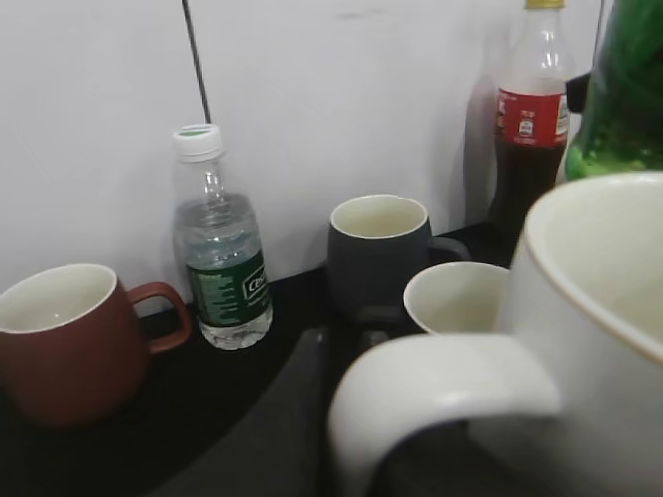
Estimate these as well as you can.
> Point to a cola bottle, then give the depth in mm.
x=527, y=124, 446 mm
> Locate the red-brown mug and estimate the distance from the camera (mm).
x=57, y=342, 308 mm
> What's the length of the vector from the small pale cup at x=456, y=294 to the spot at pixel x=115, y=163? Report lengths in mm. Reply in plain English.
267 mm
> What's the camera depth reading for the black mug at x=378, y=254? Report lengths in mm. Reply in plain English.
Close to 383 mm.
